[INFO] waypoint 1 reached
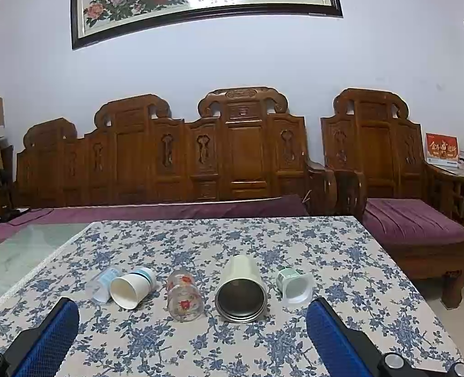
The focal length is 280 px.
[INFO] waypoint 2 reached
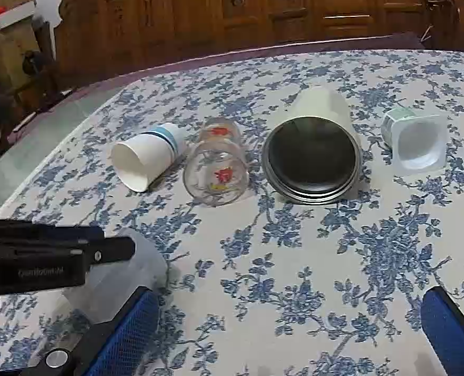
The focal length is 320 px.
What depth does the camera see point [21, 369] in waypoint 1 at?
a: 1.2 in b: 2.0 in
b: 2.0 in
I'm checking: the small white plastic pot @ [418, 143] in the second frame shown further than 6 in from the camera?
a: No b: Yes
b: Yes
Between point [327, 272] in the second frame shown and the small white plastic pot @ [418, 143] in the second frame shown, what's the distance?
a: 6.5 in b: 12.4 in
a: 6.5 in
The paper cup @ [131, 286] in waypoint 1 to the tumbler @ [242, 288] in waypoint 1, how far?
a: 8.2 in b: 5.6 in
a: 8.2 in
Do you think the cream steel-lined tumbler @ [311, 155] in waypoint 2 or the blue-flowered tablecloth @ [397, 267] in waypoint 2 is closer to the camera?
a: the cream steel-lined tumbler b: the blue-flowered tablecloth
b: the blue-flowered tablecloth
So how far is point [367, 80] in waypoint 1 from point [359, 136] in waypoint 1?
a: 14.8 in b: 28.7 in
a: 14.8 in
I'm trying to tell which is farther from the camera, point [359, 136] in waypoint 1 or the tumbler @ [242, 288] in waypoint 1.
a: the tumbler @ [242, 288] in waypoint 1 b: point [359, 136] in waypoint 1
b: point [359, 136] in waypoint 1
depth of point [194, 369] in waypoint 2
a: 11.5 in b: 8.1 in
b: 8.1 in
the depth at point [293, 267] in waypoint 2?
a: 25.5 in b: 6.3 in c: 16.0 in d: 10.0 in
d: 10.0 in
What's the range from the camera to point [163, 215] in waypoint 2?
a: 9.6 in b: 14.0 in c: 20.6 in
b: 14.0 in
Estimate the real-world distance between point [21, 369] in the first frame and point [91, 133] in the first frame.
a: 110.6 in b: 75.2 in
b: 75.2 in
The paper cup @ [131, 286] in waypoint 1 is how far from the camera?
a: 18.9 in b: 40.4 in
a: 18.9 in
